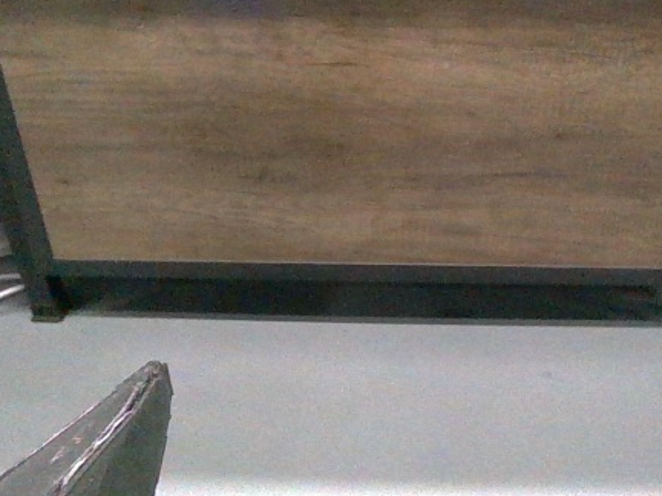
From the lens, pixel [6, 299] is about 104.0 centimetres away.
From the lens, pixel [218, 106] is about 76.2 centimetres away.
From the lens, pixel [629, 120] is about 72.7 centimetres away.
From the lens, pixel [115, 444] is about 8.2 centimetres away.
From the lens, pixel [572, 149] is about 75.3 centimetres away.
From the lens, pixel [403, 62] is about 70.8 centimetres away.
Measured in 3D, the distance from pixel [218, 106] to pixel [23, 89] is 24.2 centimetres.
